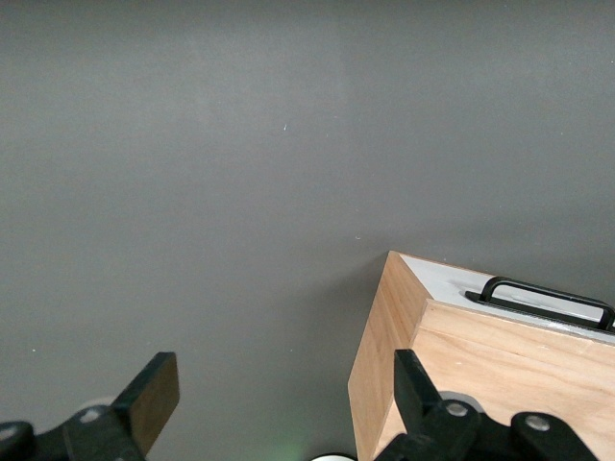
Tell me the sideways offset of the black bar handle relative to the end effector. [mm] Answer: 337 millimetres to the right
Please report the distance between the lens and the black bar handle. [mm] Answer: about 445 millimetres
